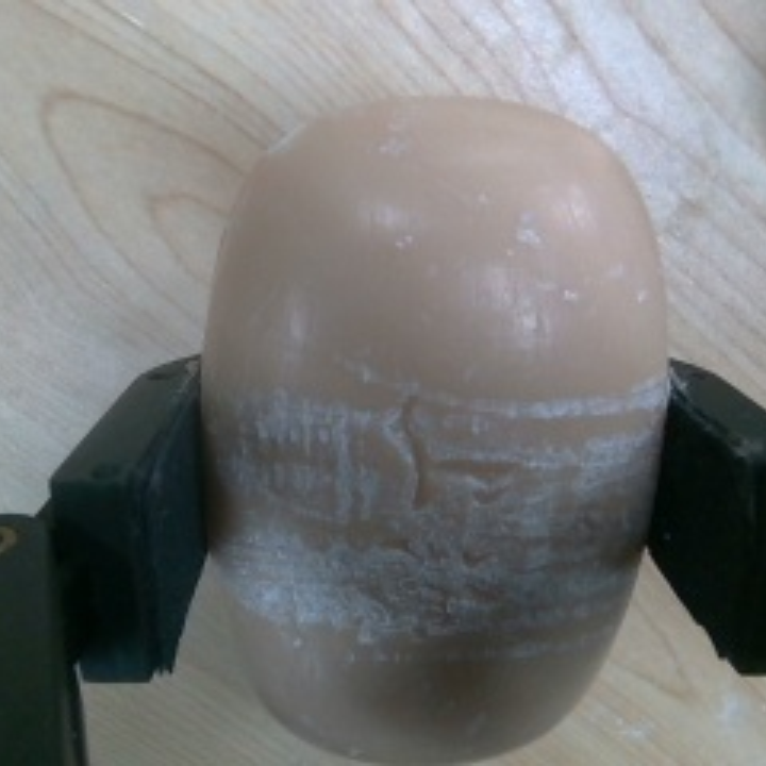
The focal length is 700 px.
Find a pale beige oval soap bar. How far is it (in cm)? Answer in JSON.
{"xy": [435, 390], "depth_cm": 7.1}
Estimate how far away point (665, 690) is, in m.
0.156
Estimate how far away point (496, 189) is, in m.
0.070
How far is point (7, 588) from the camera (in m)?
0.060
